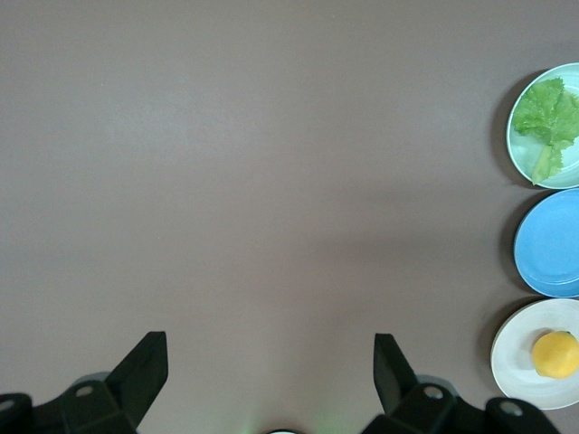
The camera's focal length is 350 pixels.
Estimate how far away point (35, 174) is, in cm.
60.8
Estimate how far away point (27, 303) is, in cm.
65.6
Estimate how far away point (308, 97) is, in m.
0.580
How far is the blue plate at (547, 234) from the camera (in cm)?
64.2
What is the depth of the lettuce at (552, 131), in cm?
58.8
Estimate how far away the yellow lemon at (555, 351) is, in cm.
61.8
